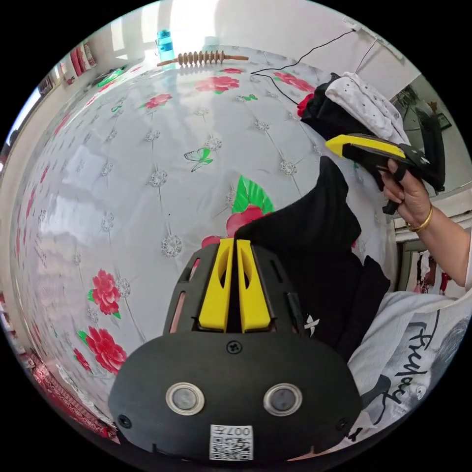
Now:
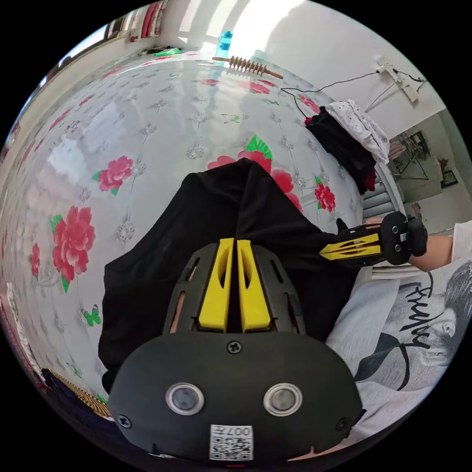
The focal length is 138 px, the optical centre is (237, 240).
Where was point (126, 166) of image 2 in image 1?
[111, 285]
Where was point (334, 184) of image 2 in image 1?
[354, 200]
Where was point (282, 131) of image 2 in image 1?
[276, 145]
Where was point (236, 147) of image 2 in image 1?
[219, 213]
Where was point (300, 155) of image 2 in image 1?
[308, 178]
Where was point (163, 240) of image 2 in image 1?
hidden
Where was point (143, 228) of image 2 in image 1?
hidden
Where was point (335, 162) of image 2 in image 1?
[349, 160]
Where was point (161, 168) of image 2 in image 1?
[145, 283]
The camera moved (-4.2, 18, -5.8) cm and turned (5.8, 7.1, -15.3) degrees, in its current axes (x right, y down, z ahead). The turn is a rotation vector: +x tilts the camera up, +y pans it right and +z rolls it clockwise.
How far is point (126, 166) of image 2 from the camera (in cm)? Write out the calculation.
In image 1: (111, 285)
Lens distortion: too large to triangulate
Estimated depth ≈ 20.2 cm
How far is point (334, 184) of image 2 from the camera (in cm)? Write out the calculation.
In image 1: (354, 200)
Lens distortion: too large to triangulate
Estimated depth ≈ 34.9 cm
